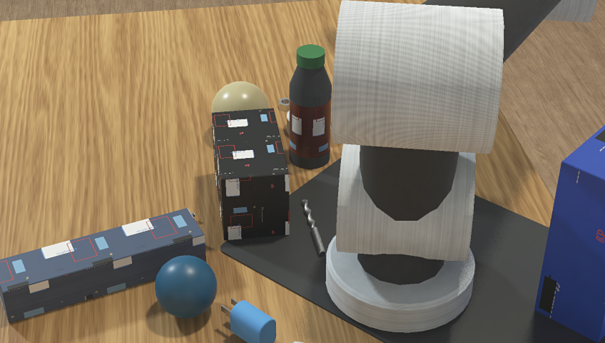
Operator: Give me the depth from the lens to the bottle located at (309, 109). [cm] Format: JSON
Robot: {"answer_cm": 109.3}
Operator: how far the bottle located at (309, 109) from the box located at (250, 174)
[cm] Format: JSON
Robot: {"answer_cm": 13.3}
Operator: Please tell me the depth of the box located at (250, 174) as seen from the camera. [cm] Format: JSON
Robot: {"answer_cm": 99.5}
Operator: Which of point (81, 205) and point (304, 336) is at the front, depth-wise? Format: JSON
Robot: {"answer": "point (304, 336)"}
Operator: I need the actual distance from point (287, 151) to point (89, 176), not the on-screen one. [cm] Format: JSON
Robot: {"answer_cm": 22.1}
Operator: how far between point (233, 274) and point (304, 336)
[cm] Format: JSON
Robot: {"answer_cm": 10.9}
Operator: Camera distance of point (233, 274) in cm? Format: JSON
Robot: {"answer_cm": 99.6}
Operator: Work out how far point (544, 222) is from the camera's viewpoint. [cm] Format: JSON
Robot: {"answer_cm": 106.4}
